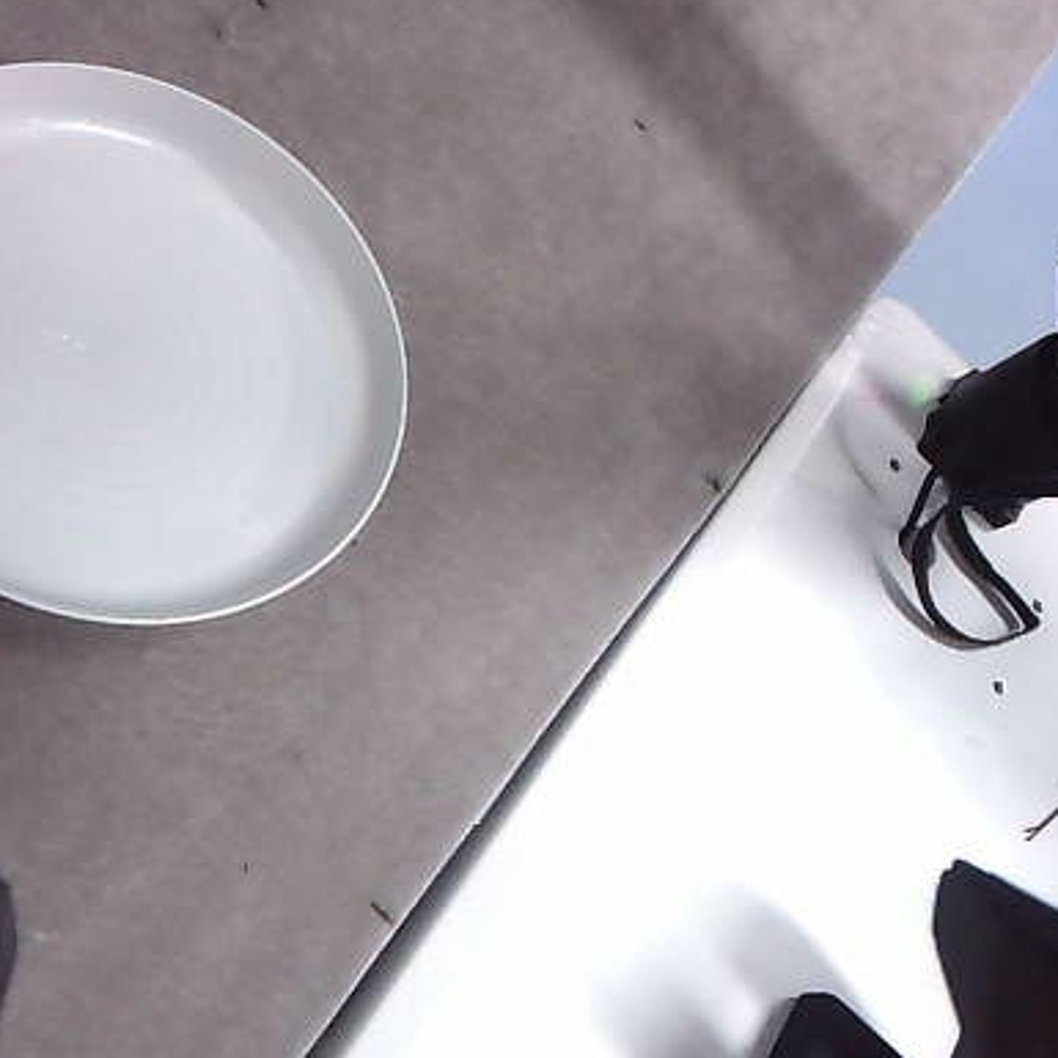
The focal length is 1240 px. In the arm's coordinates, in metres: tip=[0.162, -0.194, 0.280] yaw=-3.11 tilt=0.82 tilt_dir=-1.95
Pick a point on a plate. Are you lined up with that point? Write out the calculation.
Plate: pixel (94, 336)
Spot straight below the gripper: (117, 1036)
Offset right in the picture ≈ -0.030 m
Offset up in the picture ≈ 0.209 m
Picture right, in the arm's axes = (cos(yaw), sin(yaw)) = (cos(-3.11), sin(-3.11)) = (-1.000, -0.032)
Picture up, in the arm's axes = (-sin(yaw), cos(yaw)) = (0.032, -1.000)
Move = offset right × picture right + offset up × picture up = -0.030 × (-1.000, -0.032) + 0.209 × (0.032, -1.000) = (0.037, -0.208) m
Goal = tip + move = (0.162, -0.194) + (0.037, -0.208) = (0.199, -0.402) m
Distance to move = √(0.037² + (-0.208)²) = 0.211 m
Lined up (within 0.02 m)? 0.211 ≥ 0.02, so no
